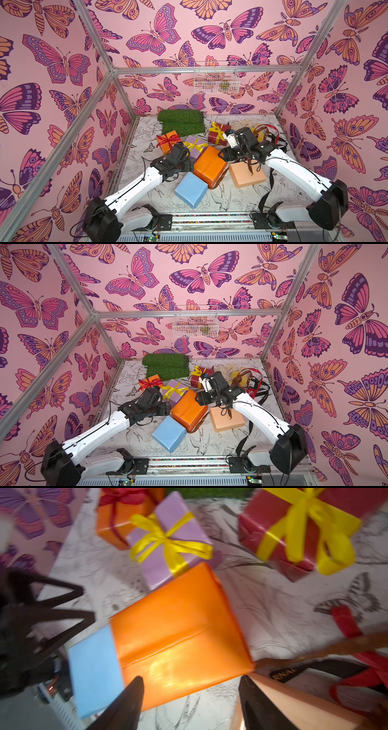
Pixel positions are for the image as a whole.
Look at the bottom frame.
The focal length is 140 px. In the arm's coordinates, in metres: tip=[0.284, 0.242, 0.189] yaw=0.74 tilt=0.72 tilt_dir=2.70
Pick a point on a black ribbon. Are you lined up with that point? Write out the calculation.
Black ribbon: pixel (283, 672)
Spot straight below the gripper: (210, 663)
Offset right in the picture ≈ 0.103 m
Offset up in the picture ≈ -0.025 m
Picture right, in the arm's axes = (cos(yaw), sin(yaw)) = (cos(0.74), sin(0.74)) = (0.738, 0.674)
Picture up, in the arm's axes = (-sin(yaw), cos(yaw)) = (-0.674, 0.738)
Move = offset right × picture right + offset up × picture up = 0.103 × (0.738, 0.674) + (-0.025) × (-0.674, 0.738) = (0.093, 0.051) m
Target = tip + move = (0.284, 0.242) + (0.093, 0.051) = (0.377, 0.293) m
Length of the move = √(0.093² + 0.051²) = 0.106 m
Lined up (within 0.02 m)? 0.106 ≥ 0.02, so no
